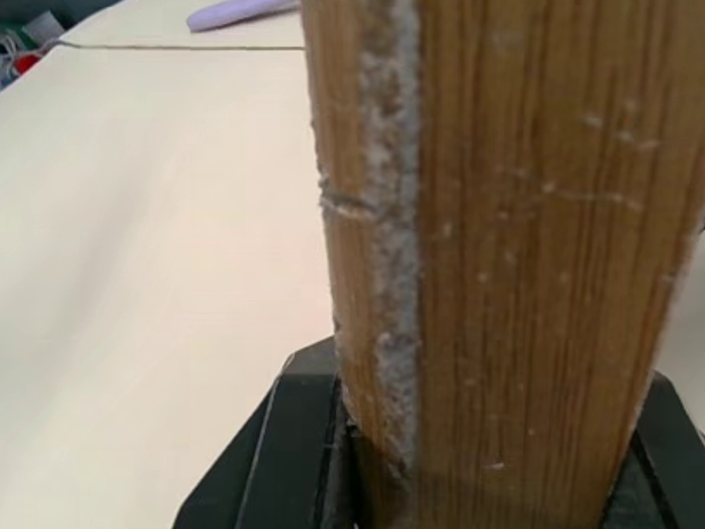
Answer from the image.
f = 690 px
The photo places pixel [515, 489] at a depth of 0.064 m.
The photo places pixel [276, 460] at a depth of 0.063 m.
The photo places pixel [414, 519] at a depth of 0.068 m.
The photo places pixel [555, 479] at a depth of 0.063 m.
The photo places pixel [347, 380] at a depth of 0.065 m.
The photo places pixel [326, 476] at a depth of 0.061 m.
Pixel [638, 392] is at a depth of 0.058 m.
